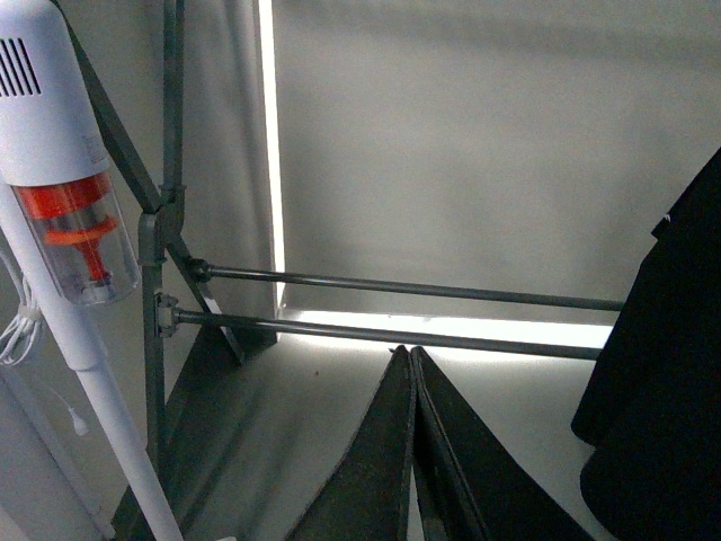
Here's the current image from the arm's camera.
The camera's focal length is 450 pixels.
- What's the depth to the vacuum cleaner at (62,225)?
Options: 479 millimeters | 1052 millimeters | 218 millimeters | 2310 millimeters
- 479 millimeters
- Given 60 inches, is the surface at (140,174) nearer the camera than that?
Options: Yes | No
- Yes
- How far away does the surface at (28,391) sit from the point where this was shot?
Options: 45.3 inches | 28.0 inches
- 28.0 inches
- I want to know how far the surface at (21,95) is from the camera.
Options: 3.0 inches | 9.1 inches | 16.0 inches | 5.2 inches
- 16.0 inches
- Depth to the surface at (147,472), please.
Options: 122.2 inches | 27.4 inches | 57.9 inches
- 27.4 inches
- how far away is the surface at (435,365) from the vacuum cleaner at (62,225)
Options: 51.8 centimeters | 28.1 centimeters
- 51.8 centimeters
